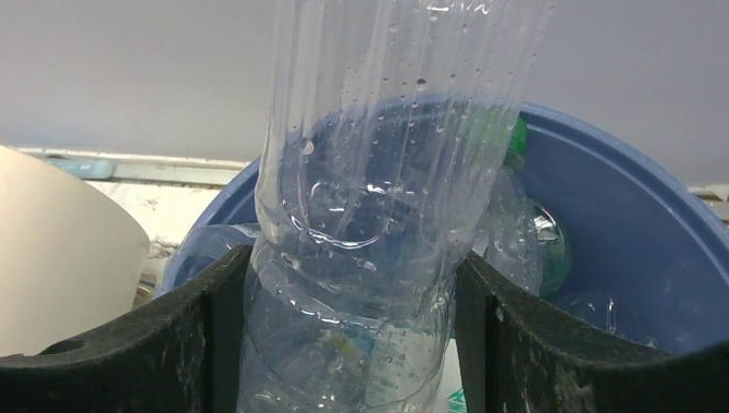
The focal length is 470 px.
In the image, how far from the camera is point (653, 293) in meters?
0.212

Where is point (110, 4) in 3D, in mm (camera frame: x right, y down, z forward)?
(-197, -156, 361)

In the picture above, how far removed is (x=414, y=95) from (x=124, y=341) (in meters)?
0.104

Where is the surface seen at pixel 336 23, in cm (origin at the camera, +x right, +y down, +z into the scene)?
(-0.8, -5.6, 14.2)

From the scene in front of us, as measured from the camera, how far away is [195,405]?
9.5cm

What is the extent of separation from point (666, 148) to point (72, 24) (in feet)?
1.768

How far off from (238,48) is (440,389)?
32.0 cm

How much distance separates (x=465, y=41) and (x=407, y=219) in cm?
5.7

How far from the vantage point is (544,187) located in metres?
0.233

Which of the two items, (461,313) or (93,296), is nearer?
(461,313)

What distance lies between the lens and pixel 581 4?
1.001 ft

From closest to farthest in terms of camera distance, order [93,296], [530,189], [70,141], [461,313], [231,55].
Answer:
[461,313], [530,189], [93,296], [231,55], [70,141]

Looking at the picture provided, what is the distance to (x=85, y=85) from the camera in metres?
0.464

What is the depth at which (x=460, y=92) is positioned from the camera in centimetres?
14.3

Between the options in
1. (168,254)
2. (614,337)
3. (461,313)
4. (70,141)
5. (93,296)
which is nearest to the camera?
(614,337)

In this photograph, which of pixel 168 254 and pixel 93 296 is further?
pixel 168 254

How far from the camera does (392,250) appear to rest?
0.495 ft

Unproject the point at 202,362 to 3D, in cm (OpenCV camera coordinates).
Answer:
(-3.4, 3.2, 9.9)

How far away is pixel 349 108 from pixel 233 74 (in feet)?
1.005

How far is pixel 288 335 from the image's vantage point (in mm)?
142

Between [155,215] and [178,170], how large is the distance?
0.205 ft

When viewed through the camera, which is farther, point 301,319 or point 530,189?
point 530,189

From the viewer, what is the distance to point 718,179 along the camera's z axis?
47.1cm
